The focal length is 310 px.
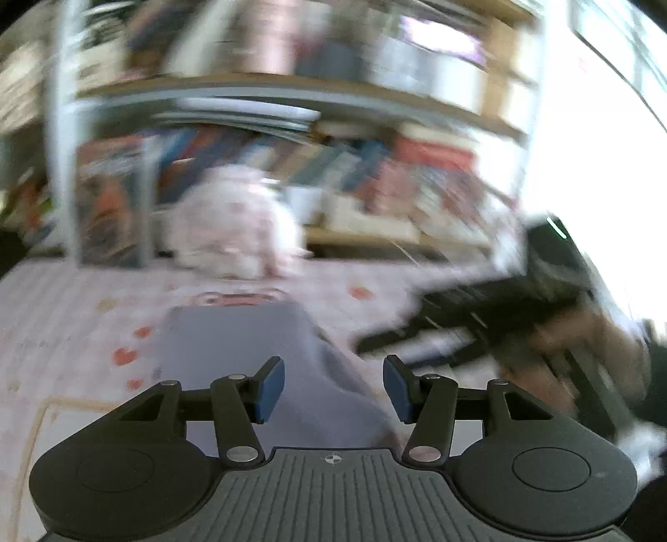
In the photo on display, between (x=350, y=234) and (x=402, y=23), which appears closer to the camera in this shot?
(x=402, y=23)

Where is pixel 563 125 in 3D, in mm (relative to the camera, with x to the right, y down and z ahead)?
(494, -350, 469)

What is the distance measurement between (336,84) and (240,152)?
8.64 inches

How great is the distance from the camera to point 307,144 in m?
0.562

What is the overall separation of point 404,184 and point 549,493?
0.639 metres

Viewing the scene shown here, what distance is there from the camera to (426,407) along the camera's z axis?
0.079 metres

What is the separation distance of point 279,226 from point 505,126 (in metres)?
0.513

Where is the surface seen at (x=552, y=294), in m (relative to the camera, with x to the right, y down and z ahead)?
(0.149, 0.005, 0.176)

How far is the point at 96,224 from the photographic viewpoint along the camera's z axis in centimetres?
43.5

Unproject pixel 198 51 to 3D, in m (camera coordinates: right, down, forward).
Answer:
(-0.209, -0.362, 0.342)

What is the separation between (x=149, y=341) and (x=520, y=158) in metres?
0.747

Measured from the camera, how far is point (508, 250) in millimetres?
658

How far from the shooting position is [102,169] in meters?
0.403

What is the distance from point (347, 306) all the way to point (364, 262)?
15.3 centimetres

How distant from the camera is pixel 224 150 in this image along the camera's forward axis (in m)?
0.526

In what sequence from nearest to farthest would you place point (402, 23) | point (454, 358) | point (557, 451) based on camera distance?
1. point (557, 451)
2. point (454, 358)
3. point (402, 23)

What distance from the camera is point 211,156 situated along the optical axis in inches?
20.76

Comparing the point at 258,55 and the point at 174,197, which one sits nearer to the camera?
the point at 258,55

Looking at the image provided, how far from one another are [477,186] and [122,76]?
0.753 m

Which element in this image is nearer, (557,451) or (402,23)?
(557,451)

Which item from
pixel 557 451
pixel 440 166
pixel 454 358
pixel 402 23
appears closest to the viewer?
pixel 557 451

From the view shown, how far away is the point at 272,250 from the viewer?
47.3 cm

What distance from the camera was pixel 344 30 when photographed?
42.6cm
